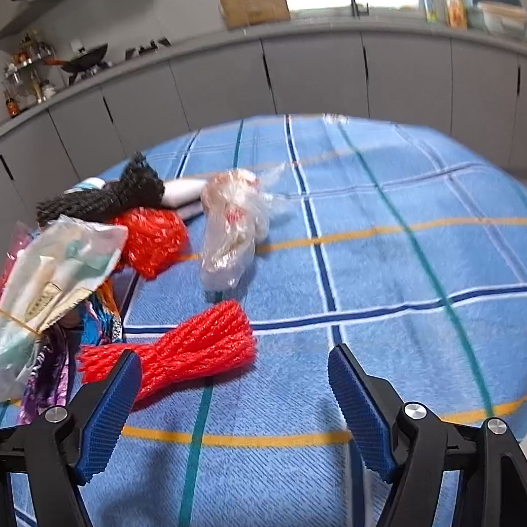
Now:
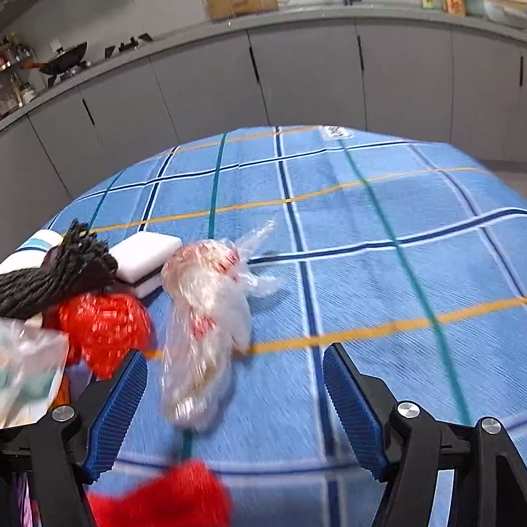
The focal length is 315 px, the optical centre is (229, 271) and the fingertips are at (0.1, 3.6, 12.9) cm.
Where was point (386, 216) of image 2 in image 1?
[372, 171]
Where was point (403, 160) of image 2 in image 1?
[388, 137]
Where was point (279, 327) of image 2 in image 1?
[289, 235]
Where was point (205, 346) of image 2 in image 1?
[237, 226]
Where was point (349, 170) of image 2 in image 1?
[344, 143]
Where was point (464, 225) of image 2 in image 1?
[432, 175]
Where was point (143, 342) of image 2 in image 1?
[183, 244]
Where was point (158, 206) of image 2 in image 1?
[188, 169]
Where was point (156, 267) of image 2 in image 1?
[194, 197]
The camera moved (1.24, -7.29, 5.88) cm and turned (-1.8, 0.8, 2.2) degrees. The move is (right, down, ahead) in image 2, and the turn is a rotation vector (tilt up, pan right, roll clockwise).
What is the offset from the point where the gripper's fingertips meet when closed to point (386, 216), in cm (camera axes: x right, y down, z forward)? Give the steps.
In image 1: (372, 171)
Lens distortion: too large to triangulate
Depth by eye ≈ 22.3 cm
Right of the camera ≈ 12.4 cm
Down from the camera ≈ -4.4 cm
From the fingertips = (right, down, depth) − fingertips = (12.4, -4.4, 22.3) − (0.1, 3.6, 12.9) = (12.3, -8.0, 9.4) cm
Would the fingertips close on that exact spot? no
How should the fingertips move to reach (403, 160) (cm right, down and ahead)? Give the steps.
In image 1: (388, 137)
Lens distortion: too large to triangulate
Depth by eye ≈ 26.8 cm
Right of the camera ≈ 17.6 cm
Down from the camera ≈ -11.3 cm
From the fingertips = (right, down, depth) − fingertips = (17.6, -11.3, 26.8) − (0.1, 3.6, 12.9) = (17.5, -14.9, 13.9) cm
Would the fingertips close on that exact spot? no
